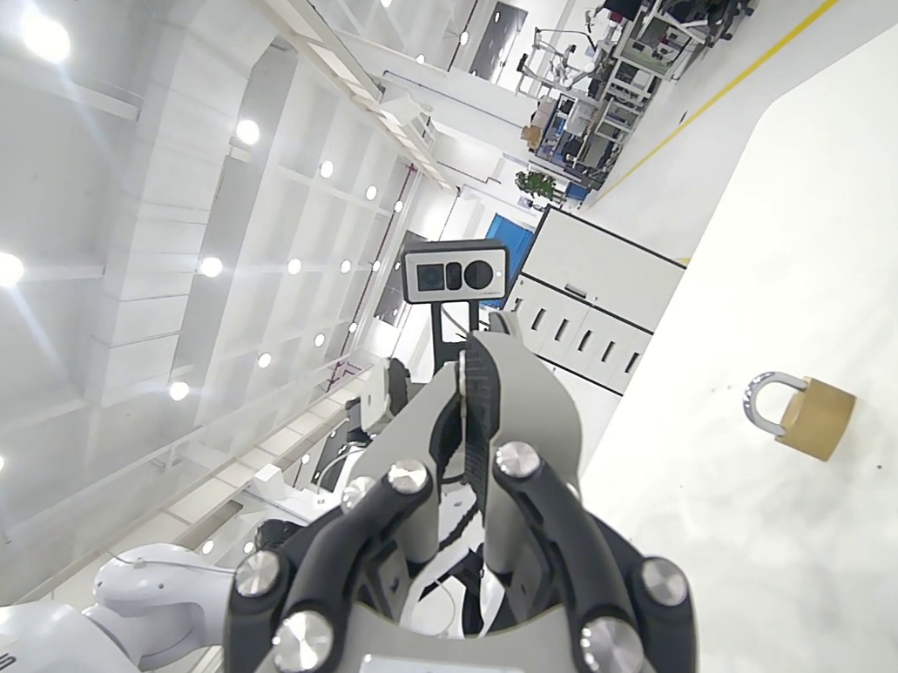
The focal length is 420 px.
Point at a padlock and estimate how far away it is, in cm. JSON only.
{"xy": [812, 430], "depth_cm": 24.4}
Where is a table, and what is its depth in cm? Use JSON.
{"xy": [837, 210], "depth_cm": 31.5}
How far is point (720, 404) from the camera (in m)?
0.375
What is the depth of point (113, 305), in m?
3.106
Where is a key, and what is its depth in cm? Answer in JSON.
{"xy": [463, 378], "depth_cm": 12.0}
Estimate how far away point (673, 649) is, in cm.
6.1
